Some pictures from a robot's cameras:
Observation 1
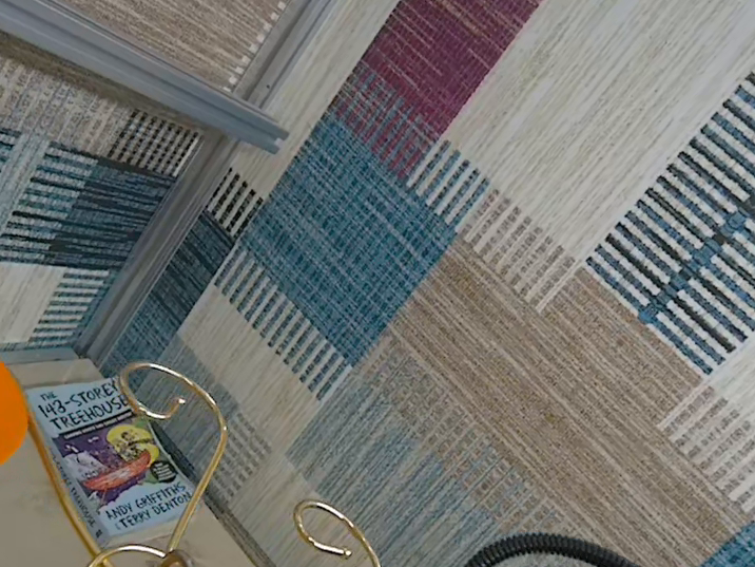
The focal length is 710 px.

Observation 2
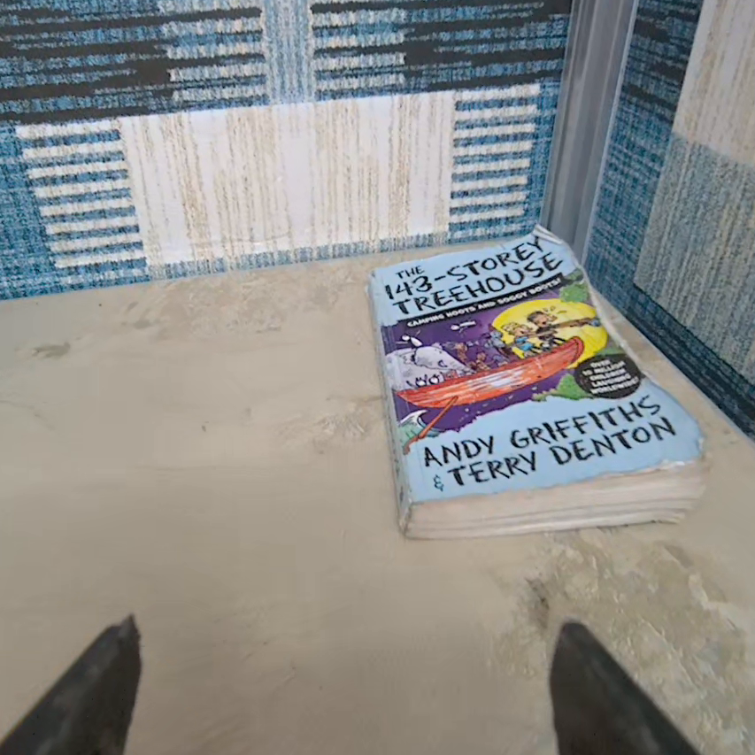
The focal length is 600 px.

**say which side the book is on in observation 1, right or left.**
left

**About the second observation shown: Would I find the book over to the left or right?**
right

